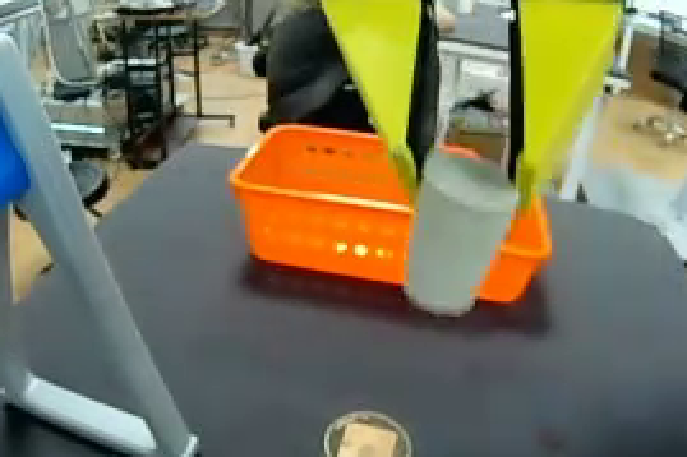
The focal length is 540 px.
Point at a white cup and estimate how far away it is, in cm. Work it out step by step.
Pixel: (463, 236)
Endpoints: (410, 222), (498, 248)
Apparent span = sqrt((498 - 410)^2 + (248 - 222)^2) = 92 px
Real span: about 1.7 cm
Distance from the camera = focal length * real span / apparent span = 540 * 1.7 / 92 = 10.0 cm
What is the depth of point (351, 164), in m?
0.584
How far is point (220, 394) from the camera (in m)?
0.396
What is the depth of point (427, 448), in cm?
36.2
